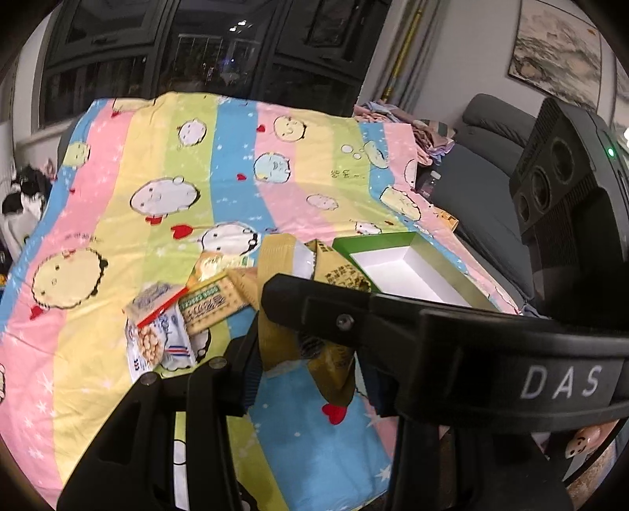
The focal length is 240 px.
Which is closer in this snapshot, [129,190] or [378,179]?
[129,190]

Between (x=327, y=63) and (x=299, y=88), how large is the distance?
241 millimetres

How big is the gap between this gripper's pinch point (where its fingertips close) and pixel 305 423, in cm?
14.8

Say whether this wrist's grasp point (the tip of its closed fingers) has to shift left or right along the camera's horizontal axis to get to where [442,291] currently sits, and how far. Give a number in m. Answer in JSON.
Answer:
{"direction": "right", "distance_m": 0.238}

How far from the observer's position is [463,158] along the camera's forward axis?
2.727 ft

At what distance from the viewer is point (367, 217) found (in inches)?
23.74

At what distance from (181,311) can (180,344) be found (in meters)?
0.053

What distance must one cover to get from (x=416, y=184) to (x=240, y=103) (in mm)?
699

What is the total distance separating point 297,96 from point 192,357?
1506 mm

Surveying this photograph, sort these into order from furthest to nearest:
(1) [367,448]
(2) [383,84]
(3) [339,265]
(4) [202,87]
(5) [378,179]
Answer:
(2) [383,84]
(4) [202,87]
(5) [378,179]
(1) [367,448]
(3) [339,265]

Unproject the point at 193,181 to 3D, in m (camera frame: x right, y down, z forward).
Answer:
(-0.298, -0.186, 0.515)

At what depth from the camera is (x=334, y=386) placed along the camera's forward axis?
101mm

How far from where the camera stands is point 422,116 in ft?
4.136

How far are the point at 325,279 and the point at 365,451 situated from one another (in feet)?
0.703

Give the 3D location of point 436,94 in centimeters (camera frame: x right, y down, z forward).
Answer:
(77.3, -103.4, 112.9)

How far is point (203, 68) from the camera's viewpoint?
0.861 meters

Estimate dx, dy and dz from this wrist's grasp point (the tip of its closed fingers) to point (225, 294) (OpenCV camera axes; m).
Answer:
(-0.109, 0.010, 0.146)

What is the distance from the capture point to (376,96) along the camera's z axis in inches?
47.50

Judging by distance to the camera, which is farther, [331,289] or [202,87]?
[202,87]

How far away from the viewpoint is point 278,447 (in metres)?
0.172

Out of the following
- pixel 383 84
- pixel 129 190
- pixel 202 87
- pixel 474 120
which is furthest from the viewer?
pixel 383 84

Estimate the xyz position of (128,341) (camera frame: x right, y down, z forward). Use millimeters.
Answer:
(-192, 87, 182)

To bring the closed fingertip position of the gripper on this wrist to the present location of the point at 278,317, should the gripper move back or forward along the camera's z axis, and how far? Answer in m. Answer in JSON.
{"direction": "back", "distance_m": 0.048}

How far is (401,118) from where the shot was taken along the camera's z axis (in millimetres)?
849

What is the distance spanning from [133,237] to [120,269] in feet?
0.263

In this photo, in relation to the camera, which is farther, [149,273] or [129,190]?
[129,190]

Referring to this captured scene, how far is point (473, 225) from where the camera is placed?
73.2 centimetres
